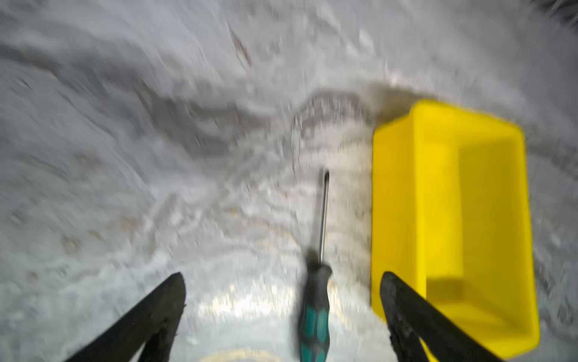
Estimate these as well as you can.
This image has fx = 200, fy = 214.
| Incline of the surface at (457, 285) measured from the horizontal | 3 deg |
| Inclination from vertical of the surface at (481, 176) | 2 deg |
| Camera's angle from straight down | 17 deg |
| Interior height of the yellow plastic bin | 3 in |
